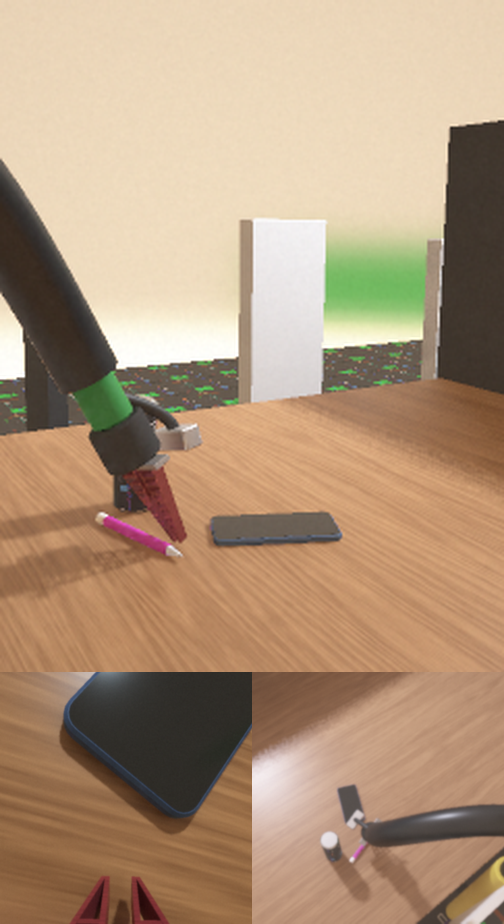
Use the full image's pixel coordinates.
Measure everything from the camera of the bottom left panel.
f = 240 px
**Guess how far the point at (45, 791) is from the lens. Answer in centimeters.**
Approx. 9.4 centimeters.

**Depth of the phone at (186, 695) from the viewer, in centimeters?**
Approx. 10.9 centimeters.

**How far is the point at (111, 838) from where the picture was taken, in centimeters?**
Approx. 9.8 centimeters.

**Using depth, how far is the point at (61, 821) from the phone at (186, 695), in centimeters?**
Approx. 7.6 centimeters.

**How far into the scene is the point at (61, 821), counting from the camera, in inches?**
Approx. 3.7 inches.

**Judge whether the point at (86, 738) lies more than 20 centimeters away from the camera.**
No.

